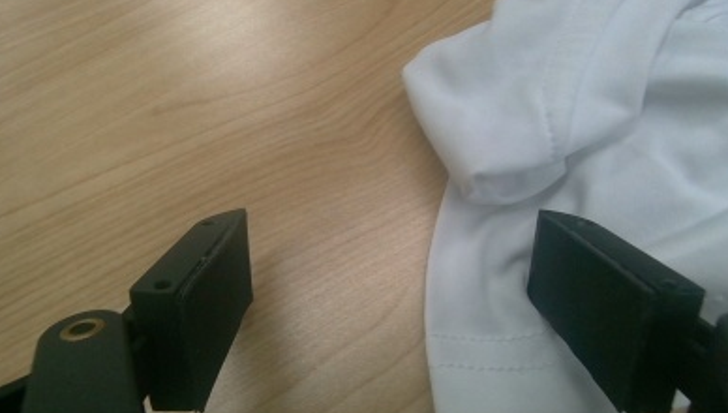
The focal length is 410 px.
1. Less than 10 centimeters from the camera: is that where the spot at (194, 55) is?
No
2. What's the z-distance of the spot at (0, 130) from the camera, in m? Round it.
0.13 meters
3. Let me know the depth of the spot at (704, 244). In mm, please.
94 millimeters
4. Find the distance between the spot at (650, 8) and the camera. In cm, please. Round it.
10 centimeters
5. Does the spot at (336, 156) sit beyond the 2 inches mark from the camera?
Yes
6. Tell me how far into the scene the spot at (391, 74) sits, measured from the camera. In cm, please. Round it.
14 centimeters
